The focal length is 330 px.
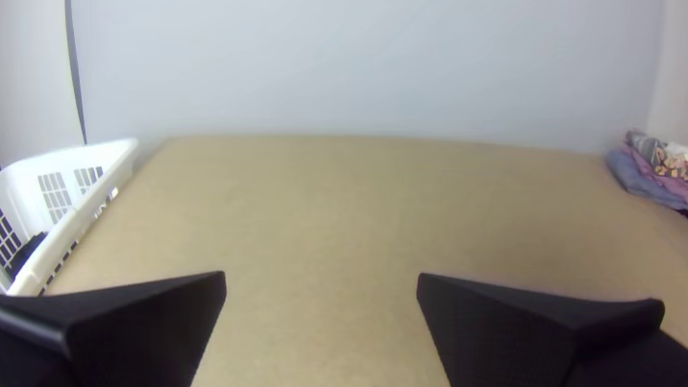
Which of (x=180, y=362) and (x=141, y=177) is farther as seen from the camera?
(x=141, y=177)

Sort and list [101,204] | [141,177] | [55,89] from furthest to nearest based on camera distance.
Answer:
1. [55,89]
2. [141,177]
3. [101,204]

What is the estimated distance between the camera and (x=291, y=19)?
653 mm

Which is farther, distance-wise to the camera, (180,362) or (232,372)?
(232,372)

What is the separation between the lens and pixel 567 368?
4.3 cm

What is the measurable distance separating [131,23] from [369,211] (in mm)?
744

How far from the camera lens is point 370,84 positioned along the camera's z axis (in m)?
0.737

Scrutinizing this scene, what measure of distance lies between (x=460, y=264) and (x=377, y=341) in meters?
0.126

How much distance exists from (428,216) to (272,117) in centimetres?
51.4

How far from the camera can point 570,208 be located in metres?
0.415

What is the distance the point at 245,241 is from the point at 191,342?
9.72 inches

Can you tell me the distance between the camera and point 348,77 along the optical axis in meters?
0.726

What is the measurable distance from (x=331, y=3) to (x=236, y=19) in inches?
8.48

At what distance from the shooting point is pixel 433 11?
651 millimetres

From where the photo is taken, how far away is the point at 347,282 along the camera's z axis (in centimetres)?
28.1

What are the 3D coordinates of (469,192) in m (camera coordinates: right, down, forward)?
(0.173, -0.002, 0.434)

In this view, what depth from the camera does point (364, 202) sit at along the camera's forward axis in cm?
39.6

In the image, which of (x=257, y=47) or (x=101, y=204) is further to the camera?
(x=257, y=47)

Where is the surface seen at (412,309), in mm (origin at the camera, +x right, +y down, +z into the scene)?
(58, 96, 258)

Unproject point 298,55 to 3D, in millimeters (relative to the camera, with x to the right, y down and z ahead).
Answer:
(-99, -312, 695)

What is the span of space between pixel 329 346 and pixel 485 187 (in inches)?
13.17

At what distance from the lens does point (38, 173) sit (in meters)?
0.460

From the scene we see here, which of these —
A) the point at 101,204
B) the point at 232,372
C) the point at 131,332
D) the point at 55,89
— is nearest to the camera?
the point at 131,332
